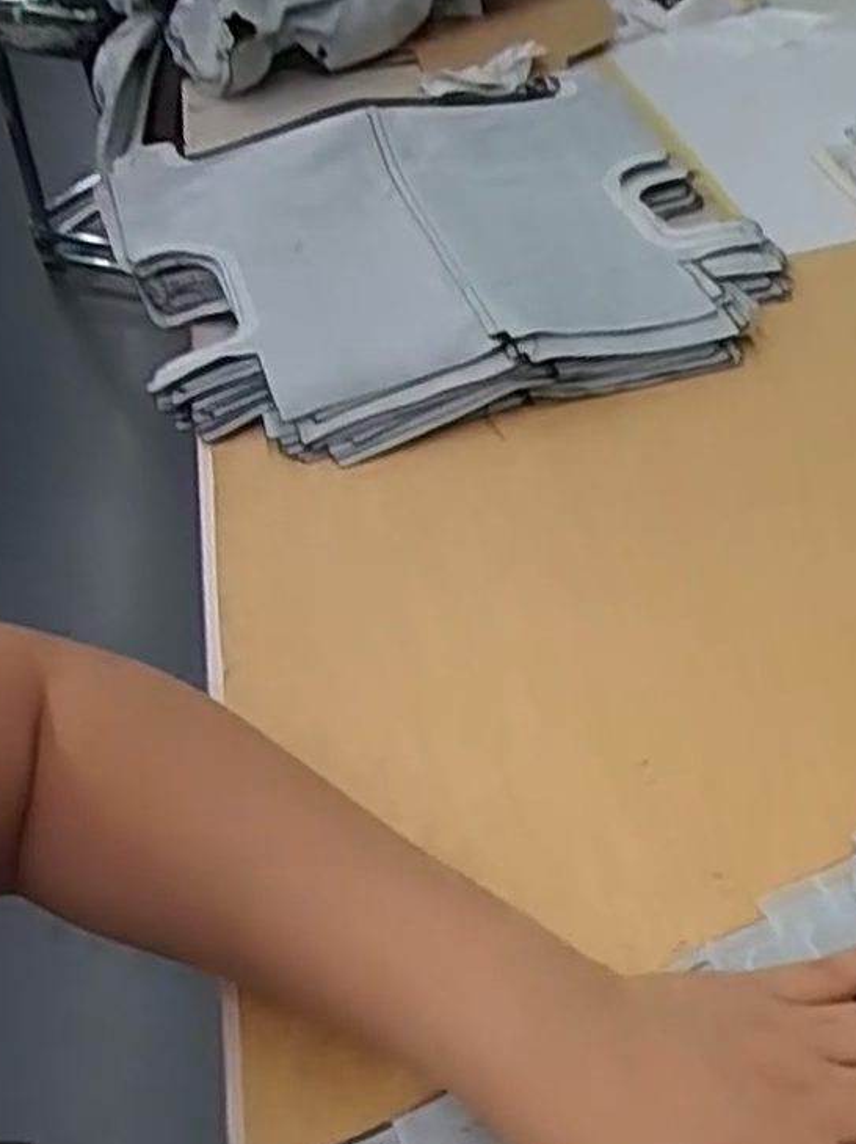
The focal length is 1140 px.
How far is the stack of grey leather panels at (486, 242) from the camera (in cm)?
71.7
